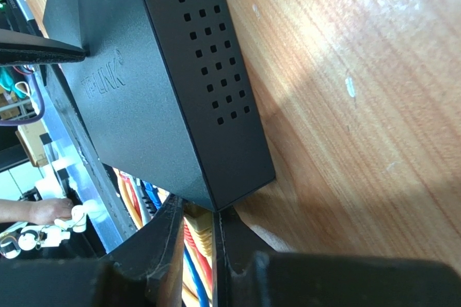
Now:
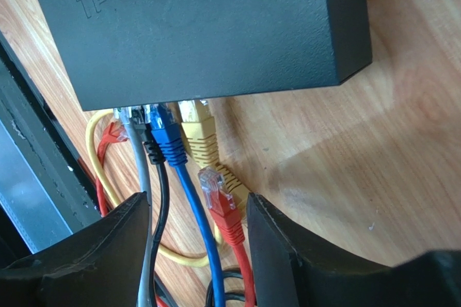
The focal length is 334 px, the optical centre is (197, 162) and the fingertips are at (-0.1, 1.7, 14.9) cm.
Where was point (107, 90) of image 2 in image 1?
[108, 151]
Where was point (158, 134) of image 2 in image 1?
[149, 193]
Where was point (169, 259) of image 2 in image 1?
[190, 298]
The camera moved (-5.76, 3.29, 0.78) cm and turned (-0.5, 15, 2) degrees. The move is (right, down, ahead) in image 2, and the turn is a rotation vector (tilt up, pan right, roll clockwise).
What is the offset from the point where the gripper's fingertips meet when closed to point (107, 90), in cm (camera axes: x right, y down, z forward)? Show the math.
Same point in image 1: (108, 151)
Lens distortion: small
Without the rotation = (108, 151) rotated by (0.5, -15, -2) degrees = (4, 152)
Shift in x = 4 - 107 = -103 px
Pixels from centre = 4 - 197 = -193 px
Depth = (focal length * move right - pixels from centre * move ahead) / shift = (334 * (-5.76) - (-193) * 0.78) / (-103) = (-1923.84 - (-150.54)) / (-103) = -1773.3 / (-103) = 17.2 cm
Right of the camera = (x - centre x) * depth / focal length = (107 - 197) * 17.2 / 334 = -4.6 cm
Down from the camera = (y - centre y) * depth / focal length = (90 - 162) * 17.2 / 334 = -3.7 cm
From the fingertips = (right, down, depth) - fingertips = (-4.6, -3.7, 17.2) - (-0.1, 1.7, 14.9) = (-4.5, -5.4, 2.3) cm
Between the fingers? no
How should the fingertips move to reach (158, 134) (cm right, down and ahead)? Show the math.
Same point in image 1: (149, 193)
Lens distortion: small
Without the rotation = (149, 193) rotated by (0.5, -15, -2) degrees = (55, 196)
Shift in x = 55 - 158 = -103 px
Pixels from centre = 55 - 197 = -142 px
Depth = (focal length * move right - pixels from centre * move ahead) / shift = (334 * (-5.76) - (-142) * 0.78) / (-103) = (-1923.84 - (-110.76)) / (-103) = -1813.08 / (-103) = 17.6 cm
Right of the camera = (x - centre x) * depth / focal length = (158 - 197) * 17.6 / 334 = -2.1 cm
Down from the camera = (y - centre y) * depth / focal length = (134 - 162) * 17.6 / 334 = -1.5 cm
From the fingertips = (right, down, depth) - fingertips = (-2.1, -1.5, 17.6) - (-0.1, 1.7, 14.9) = (-2.0, -3.2, 2.7) cm
Between the fingers? no
